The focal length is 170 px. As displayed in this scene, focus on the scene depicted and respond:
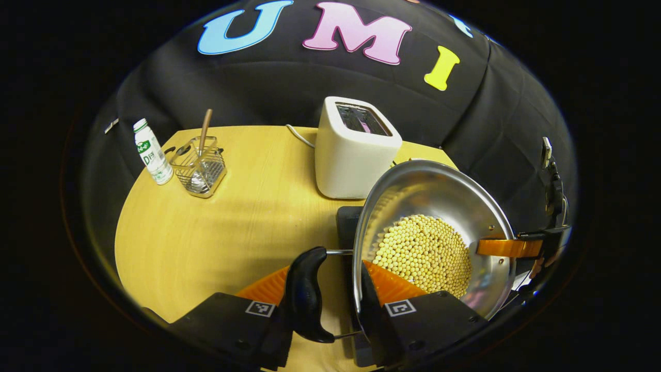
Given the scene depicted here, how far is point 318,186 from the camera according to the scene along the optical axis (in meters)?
0.335

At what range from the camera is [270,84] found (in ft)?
1.479

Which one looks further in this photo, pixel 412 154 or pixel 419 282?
pixel 412 154

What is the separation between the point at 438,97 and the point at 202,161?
914 millimetres

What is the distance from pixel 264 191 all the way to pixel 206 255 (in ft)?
0.631

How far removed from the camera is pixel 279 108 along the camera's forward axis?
21.49 inches

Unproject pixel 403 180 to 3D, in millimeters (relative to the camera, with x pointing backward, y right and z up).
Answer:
(-188, 82, 13)

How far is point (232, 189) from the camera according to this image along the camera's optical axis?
31.1 centimetres

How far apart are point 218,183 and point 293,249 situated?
23.1cm

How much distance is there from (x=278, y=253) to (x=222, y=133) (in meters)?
0.481

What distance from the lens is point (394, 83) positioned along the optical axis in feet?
1.658

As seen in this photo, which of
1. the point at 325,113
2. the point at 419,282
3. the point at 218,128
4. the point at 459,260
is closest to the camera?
the point at 419,282

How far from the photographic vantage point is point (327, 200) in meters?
0.344

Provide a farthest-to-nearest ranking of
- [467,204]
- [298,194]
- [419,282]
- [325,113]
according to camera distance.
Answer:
1. [298,194]
2. [325,113]
3. [467,204]
4. [419,282]

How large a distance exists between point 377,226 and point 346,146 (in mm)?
131

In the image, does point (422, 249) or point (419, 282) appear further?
point (422, 249)

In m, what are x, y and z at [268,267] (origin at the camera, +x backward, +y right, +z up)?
(-0.223, -0.104, -0.139)

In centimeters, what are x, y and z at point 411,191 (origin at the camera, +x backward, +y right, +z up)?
(-20.7, 10.4, -0.3)

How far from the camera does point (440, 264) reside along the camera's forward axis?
0.172 m

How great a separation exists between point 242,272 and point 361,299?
0.217 meters

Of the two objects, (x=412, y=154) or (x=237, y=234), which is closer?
(x=237, y=234)

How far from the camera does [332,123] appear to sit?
23.6 cm

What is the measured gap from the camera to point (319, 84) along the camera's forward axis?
0.492m
